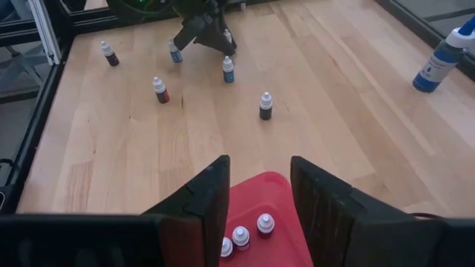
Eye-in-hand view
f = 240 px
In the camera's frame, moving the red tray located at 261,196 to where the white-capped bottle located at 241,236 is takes 0.024 m to the left, 0.029 m down and 0.042 m back.
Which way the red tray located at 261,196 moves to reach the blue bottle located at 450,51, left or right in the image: right.
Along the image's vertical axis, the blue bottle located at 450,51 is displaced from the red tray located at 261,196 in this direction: up.
